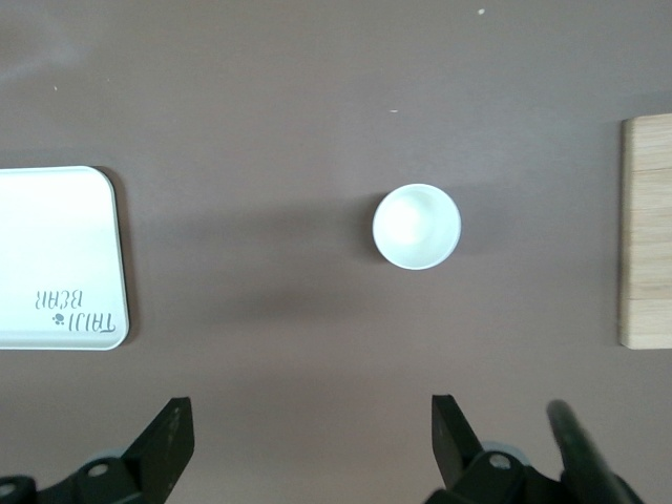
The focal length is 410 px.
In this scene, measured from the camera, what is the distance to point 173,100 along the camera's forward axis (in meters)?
0.446

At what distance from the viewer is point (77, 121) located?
1.508 feet

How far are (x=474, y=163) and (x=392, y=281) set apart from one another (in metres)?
0.154

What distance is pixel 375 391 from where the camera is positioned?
0.477 metres

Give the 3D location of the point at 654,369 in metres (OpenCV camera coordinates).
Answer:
(0.346, 0.126, 0.441)

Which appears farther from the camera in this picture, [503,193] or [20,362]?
[20,362]

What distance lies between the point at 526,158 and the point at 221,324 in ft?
1.273

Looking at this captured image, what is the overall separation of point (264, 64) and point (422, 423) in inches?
17.43

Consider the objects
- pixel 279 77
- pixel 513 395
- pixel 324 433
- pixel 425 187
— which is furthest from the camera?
pixel 324 433

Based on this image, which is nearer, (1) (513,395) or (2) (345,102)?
(2) (345,102)

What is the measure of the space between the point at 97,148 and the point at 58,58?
0.105m

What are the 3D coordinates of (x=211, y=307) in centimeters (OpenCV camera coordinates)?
(-15.0, 6.3, 48.1)

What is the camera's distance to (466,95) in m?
0.417

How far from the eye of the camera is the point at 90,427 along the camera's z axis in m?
0.524

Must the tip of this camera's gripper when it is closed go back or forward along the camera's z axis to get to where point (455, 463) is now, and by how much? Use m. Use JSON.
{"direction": "back", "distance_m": 0.046}

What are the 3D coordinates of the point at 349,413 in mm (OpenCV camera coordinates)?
(13, 191, 485)

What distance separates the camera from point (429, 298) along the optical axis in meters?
0.454

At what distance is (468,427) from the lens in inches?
4.85

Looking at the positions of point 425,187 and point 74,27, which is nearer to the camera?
point 425,187

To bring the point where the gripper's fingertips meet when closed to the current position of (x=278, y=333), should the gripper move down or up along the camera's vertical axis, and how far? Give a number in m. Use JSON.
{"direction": "down", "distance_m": 0.034}

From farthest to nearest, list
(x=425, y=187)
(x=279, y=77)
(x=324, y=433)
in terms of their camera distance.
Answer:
1. (x=324, y=433)
2. (x=279, y=77)
3. (x=425, y=187)

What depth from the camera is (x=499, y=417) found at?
467mm

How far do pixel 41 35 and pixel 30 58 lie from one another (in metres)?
0.028

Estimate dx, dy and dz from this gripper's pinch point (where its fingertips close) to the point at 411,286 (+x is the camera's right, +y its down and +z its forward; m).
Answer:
(0.092, -0.024, 0.290)

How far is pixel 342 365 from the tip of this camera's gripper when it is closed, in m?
0.321

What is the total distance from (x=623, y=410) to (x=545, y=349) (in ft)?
0.369

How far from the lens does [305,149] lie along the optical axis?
44.1 cm
